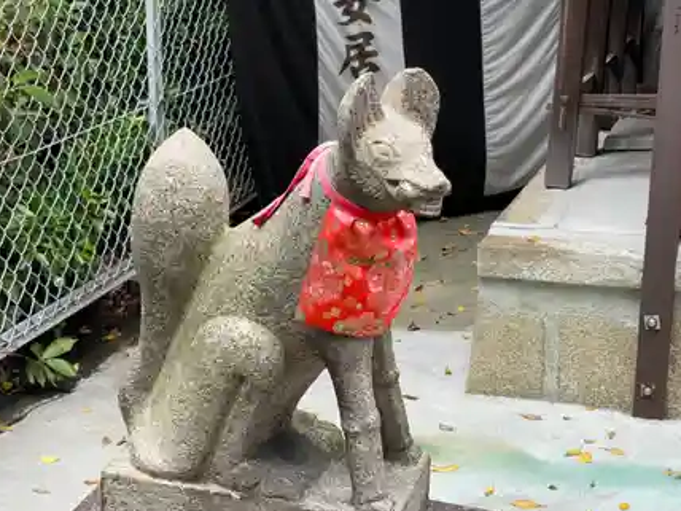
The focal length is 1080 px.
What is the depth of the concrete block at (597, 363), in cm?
333.2
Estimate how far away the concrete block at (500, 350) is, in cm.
341.6
